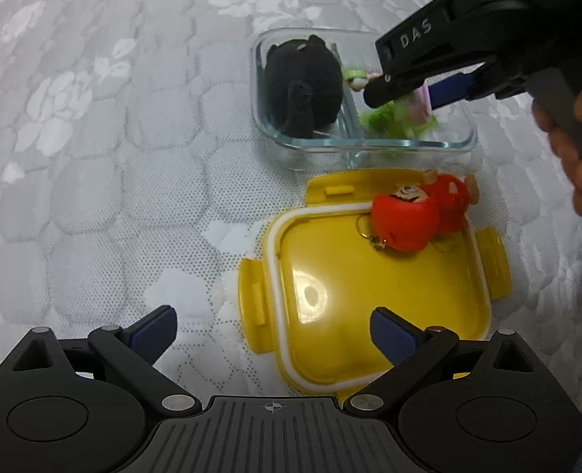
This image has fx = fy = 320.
Estimate how far from the lens the point at <370, 372> is.
Answer: about 0.213 m
Work out how far the point at <14, 275> is from the camera's viewpoint.
Answer: about 0.196 m
how far away is the point at <50, 34> from the camera in this shot
Answer: about 0.289 m
Give me the depth of the point at <466, 10>.
Answer: about 0.087 m
